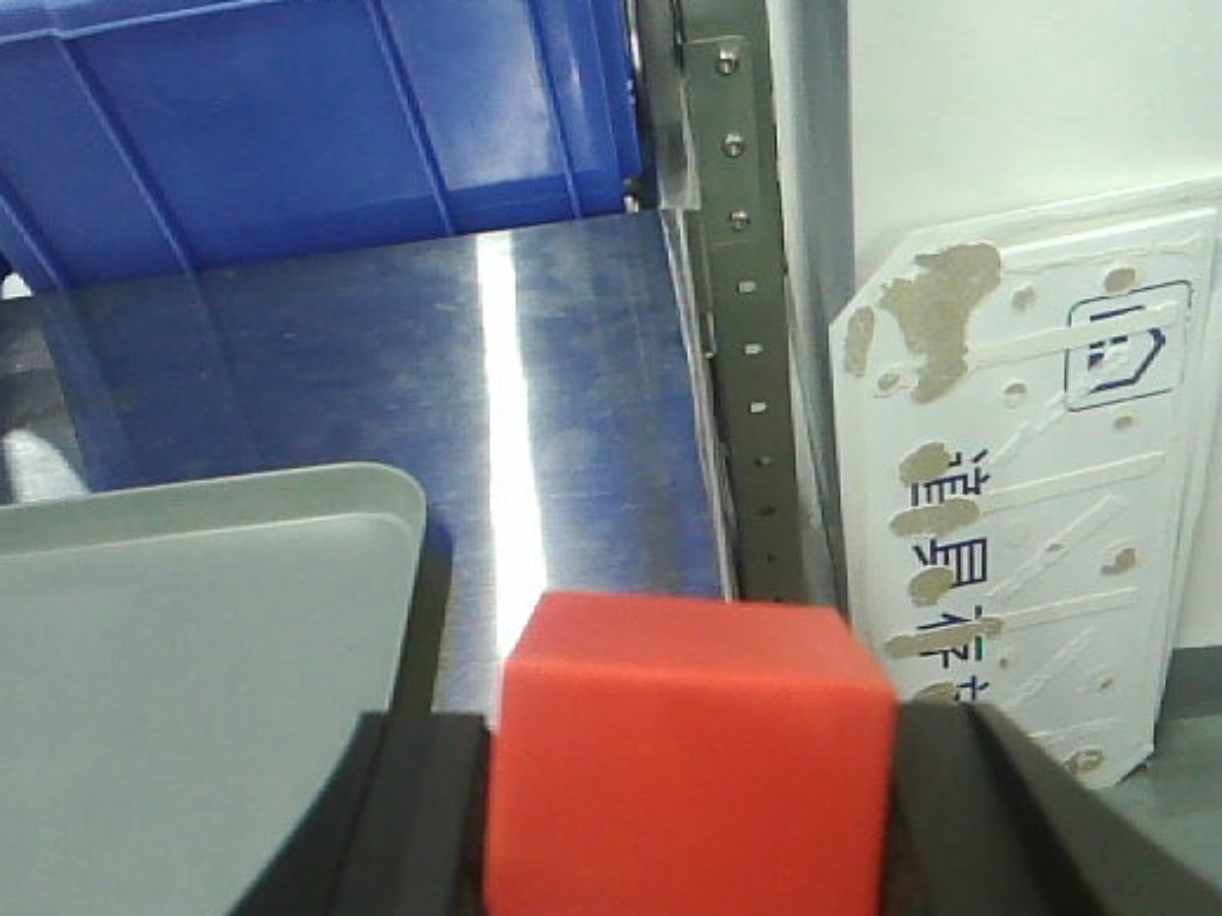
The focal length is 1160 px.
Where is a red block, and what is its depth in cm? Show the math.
Location: (698, 820)
Endpoints: (488, 812), (883, 840)
Size in the image = sqrt((883 - 488)^2 + (840 - 812)^2) = 396 px
Actual size: about 3.2 cm
Distance from the camera = focal length * actual size / size in the image = 1160 * 3.2 / 396 = 9.4 cm
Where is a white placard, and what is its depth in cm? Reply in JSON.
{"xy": [1030, 488], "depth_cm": 97.4}
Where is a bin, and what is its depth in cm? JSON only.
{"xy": [279, 111], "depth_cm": 55.4}
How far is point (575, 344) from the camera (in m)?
0.491
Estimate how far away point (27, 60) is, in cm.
51.8
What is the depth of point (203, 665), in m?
0.372
